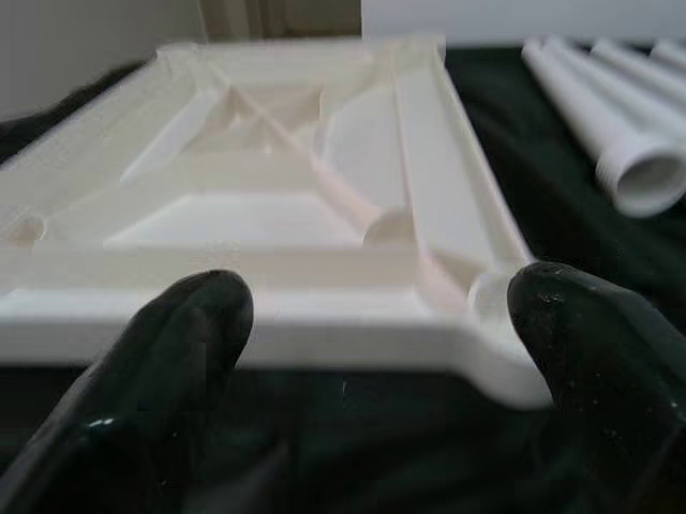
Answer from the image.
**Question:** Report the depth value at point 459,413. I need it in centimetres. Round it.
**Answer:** 17

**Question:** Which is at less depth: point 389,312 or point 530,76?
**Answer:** point 389,312

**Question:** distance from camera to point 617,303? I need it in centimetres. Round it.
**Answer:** 7

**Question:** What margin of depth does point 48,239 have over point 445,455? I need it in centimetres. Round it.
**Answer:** 9

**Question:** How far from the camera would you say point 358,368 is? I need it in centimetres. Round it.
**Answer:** 19

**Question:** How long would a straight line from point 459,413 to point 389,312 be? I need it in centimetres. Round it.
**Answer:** 5

